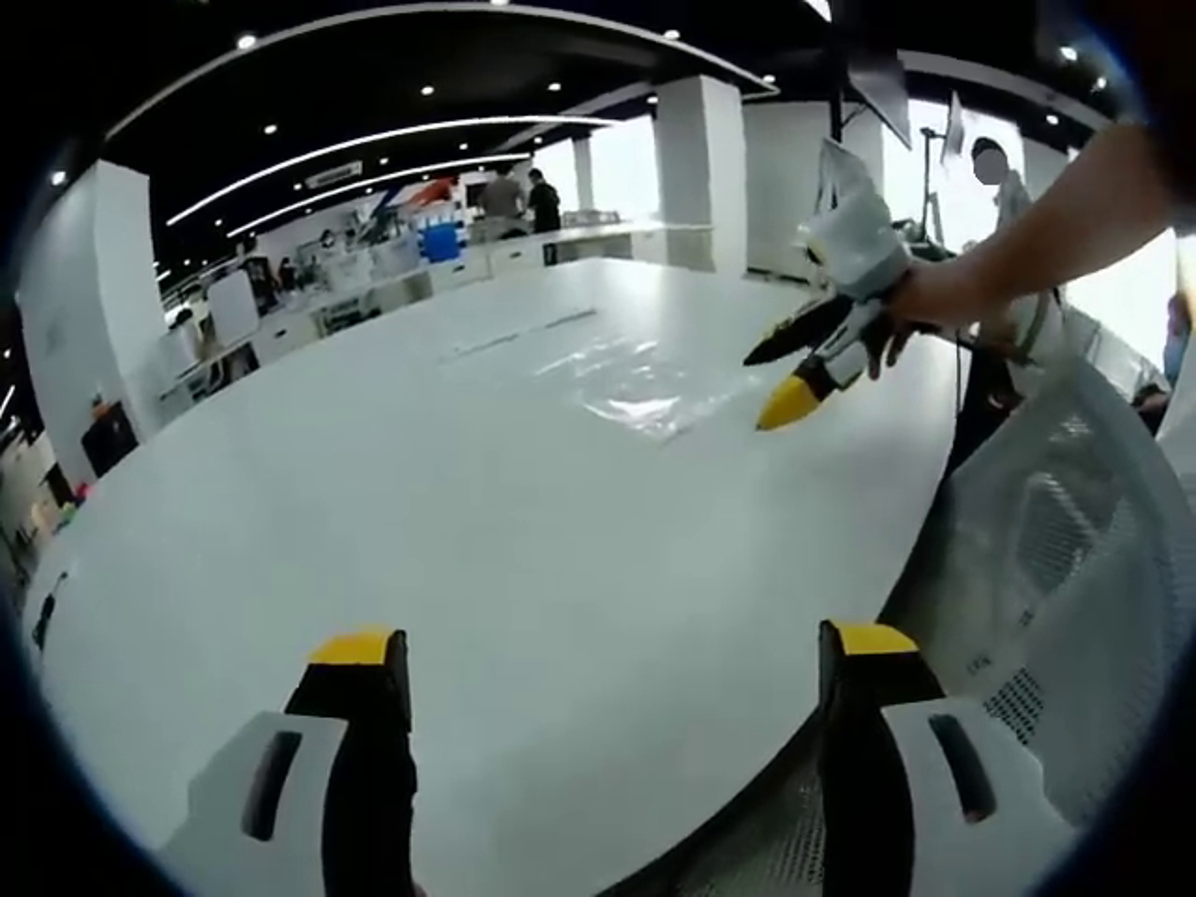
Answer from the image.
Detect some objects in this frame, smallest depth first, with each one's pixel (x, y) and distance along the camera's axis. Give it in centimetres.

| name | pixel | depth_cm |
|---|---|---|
| clear plastic bag | [636, 385] | 40.2 |
| white cabinet | [443, 277] | 194.2 |
| white cabinet | [503, 258] | 211.9 |
| white cabinet | [389, 298] | 269.8 |
| white cabinet | [651, 247] | 292.0 |
| white cabinet | [690, 249] | 325.6 |

